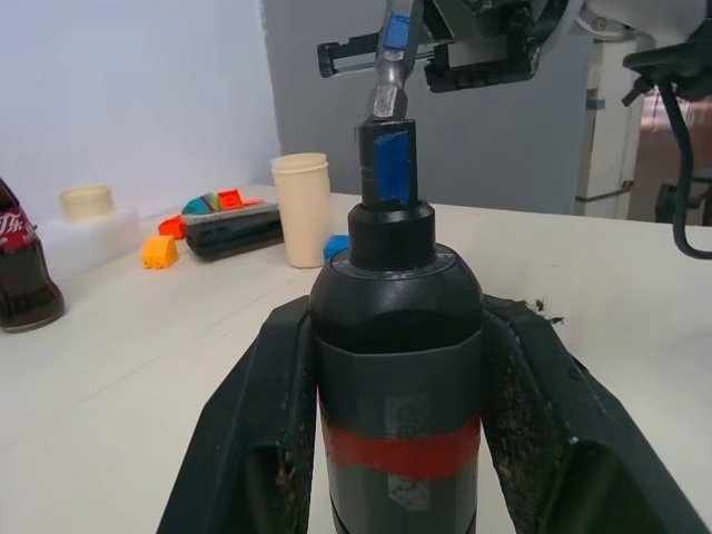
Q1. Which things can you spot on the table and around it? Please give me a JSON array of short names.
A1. ["dark cylindrical object", "black gripper fingers", "cola bottle", "cream cup", "colourful blocks", "black pouch-like item", "robot hardware", "black cable"]

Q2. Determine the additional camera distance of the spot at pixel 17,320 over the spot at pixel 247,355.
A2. ~323 millimeters.

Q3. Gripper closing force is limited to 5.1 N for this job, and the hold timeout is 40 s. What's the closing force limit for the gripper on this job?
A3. The gripper's closing force is limited to 5.1 N.

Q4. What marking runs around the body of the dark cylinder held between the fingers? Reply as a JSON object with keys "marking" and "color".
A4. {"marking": "band", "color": "red"}

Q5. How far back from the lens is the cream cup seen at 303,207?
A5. ~448 millimeters.

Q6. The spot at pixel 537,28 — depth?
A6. ~184 millimeters.

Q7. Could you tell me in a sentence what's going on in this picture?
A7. A dark gripper holds a dark cylindrical object over a pale tabletop, with a cola bottle, a cream cup and some colourful blocks behind it and robot hardware above.

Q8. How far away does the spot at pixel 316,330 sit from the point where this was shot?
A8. ~80 millimeters.

